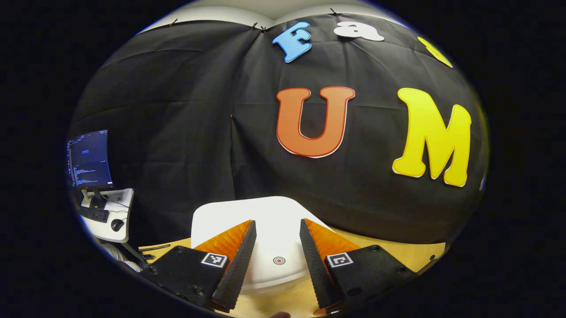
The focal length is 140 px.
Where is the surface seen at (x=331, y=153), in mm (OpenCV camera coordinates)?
(157, -32, 431)

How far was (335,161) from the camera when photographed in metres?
0.427

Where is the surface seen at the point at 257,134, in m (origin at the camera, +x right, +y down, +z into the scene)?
(-0.110, -0.140, 0.601)

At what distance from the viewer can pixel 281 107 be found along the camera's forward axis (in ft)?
1.700

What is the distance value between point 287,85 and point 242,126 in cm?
30.4

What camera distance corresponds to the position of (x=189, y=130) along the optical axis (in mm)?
564

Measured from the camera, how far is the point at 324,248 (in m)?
0.081

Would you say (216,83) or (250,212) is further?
(216,83)

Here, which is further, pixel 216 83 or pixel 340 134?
pixel 216 83

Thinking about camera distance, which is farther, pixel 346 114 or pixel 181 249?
pixel 346 114

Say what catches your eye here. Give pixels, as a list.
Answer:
- small white desk (110, 216)
- white desktop garbage bin (265, 221)
- wooden desktop (398, 253)
- computer monitor (89, 159)

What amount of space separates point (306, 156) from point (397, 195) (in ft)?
1.135

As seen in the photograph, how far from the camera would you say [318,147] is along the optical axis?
0.455 m

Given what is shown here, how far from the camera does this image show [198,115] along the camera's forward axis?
567 mm

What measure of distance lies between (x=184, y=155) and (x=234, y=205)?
0.538 meters

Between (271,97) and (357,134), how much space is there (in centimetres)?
38.6

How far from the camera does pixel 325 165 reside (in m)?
0.449

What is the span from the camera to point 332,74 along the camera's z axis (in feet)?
1.255
